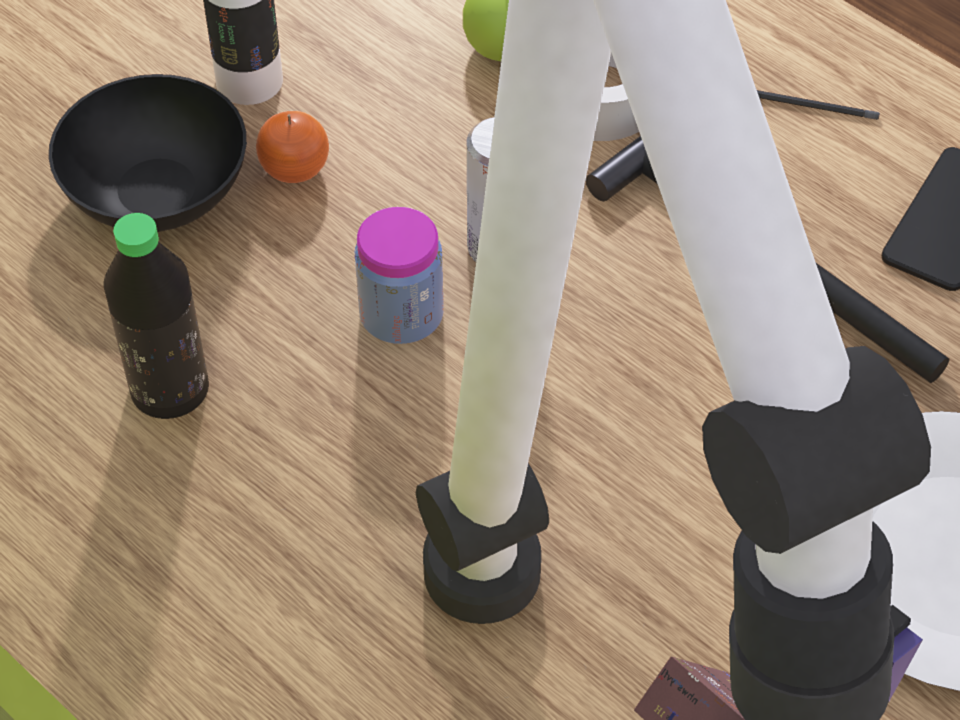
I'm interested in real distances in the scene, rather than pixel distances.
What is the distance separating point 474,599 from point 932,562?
0.34 m

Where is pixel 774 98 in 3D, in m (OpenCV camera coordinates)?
(0.260, -0.231, 1.721)

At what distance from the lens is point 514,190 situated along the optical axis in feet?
3.23

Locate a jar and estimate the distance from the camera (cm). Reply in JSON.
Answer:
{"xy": [399, 275], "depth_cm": 149.2}

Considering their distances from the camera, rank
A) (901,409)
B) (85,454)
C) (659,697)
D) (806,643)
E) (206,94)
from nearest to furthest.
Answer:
(901,409)
(806,643)
(659,697)
(85,454)
(206,94)

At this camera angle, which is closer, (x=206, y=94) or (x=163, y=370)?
(x=163, y=370)

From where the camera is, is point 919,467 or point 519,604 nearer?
point 919,467

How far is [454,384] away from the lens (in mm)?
1541

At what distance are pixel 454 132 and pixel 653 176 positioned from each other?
182mm

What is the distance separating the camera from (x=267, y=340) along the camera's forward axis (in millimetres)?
1567

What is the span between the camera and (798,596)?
85.8 cm

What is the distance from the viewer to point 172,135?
168.4 centimetres

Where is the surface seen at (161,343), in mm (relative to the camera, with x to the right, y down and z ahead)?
(-236, -12, 1445)

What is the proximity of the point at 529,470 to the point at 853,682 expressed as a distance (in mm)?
478

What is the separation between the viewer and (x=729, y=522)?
1464 millimetres

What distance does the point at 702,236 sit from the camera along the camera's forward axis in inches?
31.24

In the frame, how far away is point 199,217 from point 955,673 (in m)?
0.70

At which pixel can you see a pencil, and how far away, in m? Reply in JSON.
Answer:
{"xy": [818, 105], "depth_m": 1.714}

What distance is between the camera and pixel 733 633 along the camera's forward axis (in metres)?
0.92
